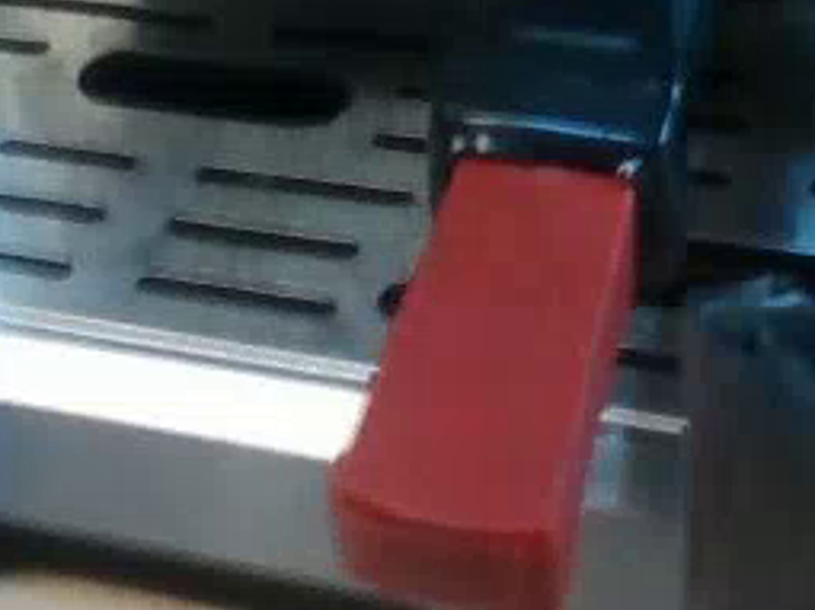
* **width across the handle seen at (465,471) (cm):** 2.1
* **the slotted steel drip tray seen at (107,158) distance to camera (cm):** 37.7
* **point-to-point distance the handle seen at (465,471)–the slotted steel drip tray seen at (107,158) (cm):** 20.4
